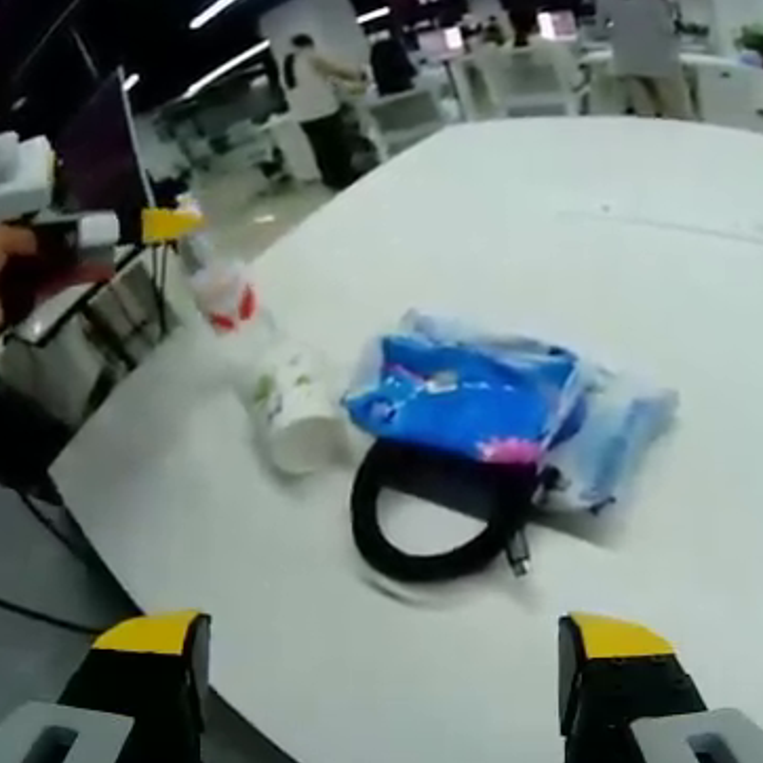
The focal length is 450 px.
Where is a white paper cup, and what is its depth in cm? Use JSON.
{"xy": [298, 418], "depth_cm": 28.7}
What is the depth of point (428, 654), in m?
0.206
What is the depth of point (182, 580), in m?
0.291
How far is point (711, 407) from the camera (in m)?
0.238
